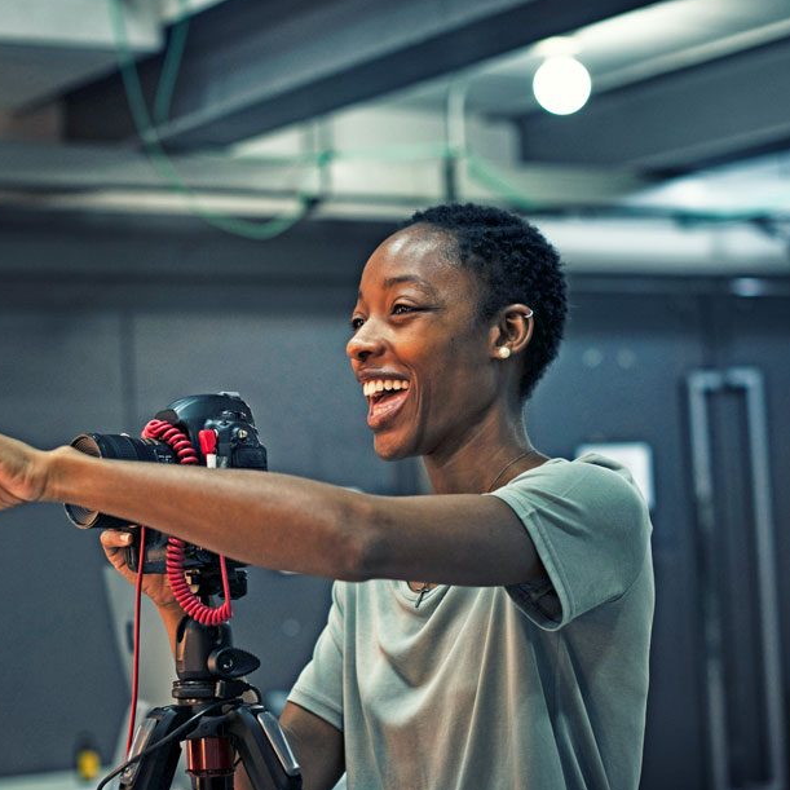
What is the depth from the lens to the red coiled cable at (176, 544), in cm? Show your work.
Edges: (170, 423), (206, 625)
Real size across the view ≈ 18.3 cm
Size in pixels = sqrt((206 - 170)^2 + (625 - 423)^2) = 205 px
Focal length ≈ 1480 px
Distance = focal length * real size / size in pixels = 1480 * 18.3 / 205 = 132.1 cm
